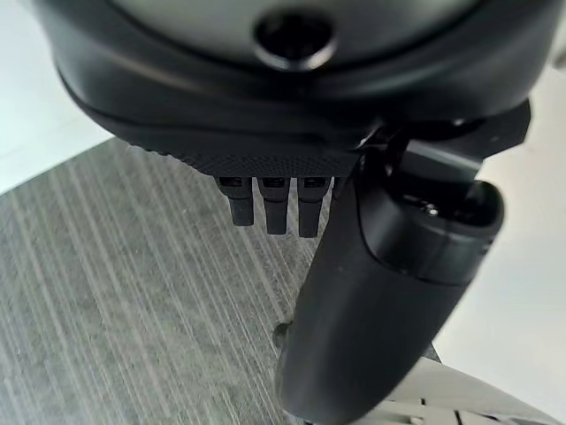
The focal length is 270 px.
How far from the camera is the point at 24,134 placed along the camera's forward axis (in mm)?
555

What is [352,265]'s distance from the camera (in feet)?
0.208

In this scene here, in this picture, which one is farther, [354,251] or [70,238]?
[70,238]

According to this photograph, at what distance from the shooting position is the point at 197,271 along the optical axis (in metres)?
0.586

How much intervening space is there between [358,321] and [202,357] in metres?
0.603

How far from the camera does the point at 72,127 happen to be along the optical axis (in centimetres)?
58.9

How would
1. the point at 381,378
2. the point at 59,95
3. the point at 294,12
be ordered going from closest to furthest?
1. the point at 294,12
2. the point at 381,378
3. the point at 59,95

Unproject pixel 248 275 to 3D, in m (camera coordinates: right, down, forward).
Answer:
(-0.102, 0.113, 0.581)

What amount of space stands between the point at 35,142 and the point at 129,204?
0.239m

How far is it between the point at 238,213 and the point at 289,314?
464 mm

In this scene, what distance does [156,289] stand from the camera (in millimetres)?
585

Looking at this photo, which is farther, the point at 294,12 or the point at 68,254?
the point at 68,254

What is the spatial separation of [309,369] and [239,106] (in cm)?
7.6

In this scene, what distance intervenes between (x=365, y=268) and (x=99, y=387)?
2.455 feet

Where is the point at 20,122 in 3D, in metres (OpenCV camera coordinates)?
(-0.542, -0.200, 0.521)

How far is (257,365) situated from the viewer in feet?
1.855

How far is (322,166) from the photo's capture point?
7.3 centimetres

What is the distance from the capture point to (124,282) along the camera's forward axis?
1.926 ft

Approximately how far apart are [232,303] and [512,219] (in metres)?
0.510

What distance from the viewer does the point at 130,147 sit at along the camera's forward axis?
614 millimetres

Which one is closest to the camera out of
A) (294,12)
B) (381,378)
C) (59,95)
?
(294,12)

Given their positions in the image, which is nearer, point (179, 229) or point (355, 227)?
point (355, 227)

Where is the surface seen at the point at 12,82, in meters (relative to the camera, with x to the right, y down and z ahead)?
(-0.472, -0.236, 0.436)
